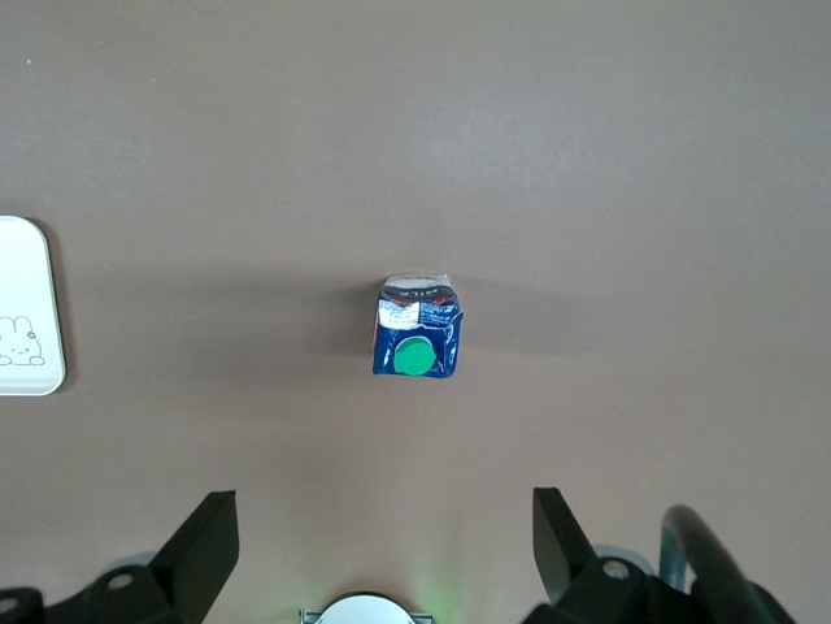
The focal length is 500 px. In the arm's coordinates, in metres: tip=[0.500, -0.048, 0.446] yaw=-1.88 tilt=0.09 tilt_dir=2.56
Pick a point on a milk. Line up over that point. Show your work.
Milk: at (416, 341)
Going straight down, the gripper lands at: (409, 325)
Gap right in the image ≈ 0.005 m
Gap up in the image ≈ -0.013 m
Image right, in the arm's axes = (cos(yaw), sin(yaw)) = (cos(-1.88), sin(-1.88)) = (-0.304, -0.953)
Image up, in the arm's axes = (-sin(yaw), cos(yaw)) = (0.953, -0.304)
Move = gap right * image right + gap up * image up = 0.005 * (-0.304, -0.953) + (-0.013) * (0.953, -0.304) = (-0.014, -0.001) m
Goal = tip + move = (0.500, -0.048) + (-0.014, -0.001) = (0.486, -0.049) m
Length of the move = sqrt((-0.014)^2 + (-0.001)^2) = 0.014 m
Lined up before moving (within 0.02 m)? 0.014 < 0.02, so yes
